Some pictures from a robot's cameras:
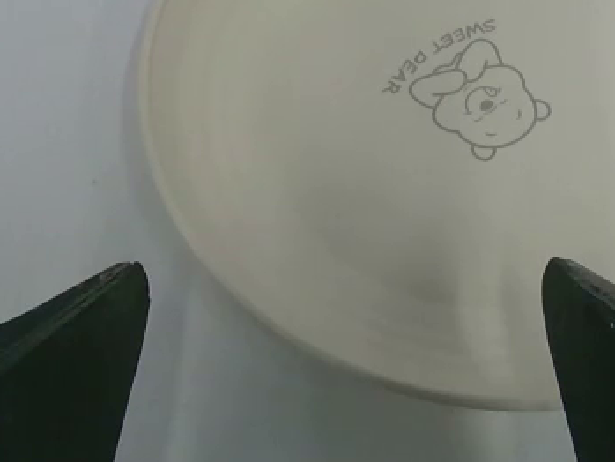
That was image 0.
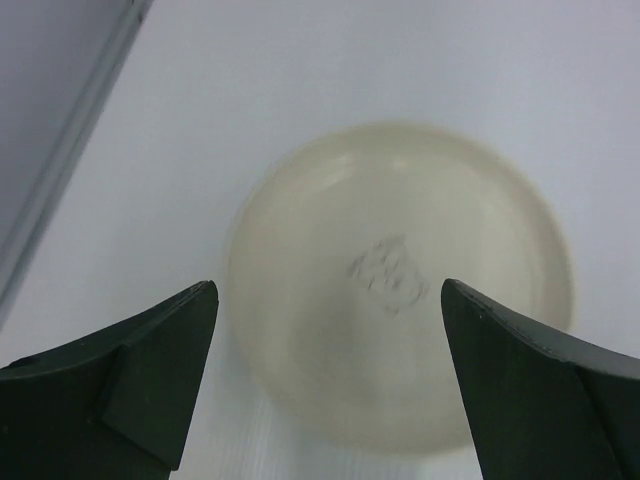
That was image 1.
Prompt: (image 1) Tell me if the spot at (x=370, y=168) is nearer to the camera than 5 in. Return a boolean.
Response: False

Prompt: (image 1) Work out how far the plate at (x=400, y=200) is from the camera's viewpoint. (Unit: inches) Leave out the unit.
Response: 11.2

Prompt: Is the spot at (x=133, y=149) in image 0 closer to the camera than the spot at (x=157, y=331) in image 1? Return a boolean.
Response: False

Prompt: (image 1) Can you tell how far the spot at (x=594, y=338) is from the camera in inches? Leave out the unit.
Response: 9.5

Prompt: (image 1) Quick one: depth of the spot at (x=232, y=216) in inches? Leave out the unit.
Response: 11.5

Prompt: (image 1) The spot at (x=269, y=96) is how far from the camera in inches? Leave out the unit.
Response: 13.1

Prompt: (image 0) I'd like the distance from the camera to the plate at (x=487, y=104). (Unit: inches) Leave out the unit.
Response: 8.5

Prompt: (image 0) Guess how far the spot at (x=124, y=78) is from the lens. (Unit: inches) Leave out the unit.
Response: 9.1

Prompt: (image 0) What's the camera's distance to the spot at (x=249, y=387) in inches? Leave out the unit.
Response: 7.5

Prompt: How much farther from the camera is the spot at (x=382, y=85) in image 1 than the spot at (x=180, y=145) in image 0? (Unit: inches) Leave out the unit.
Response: 4.6

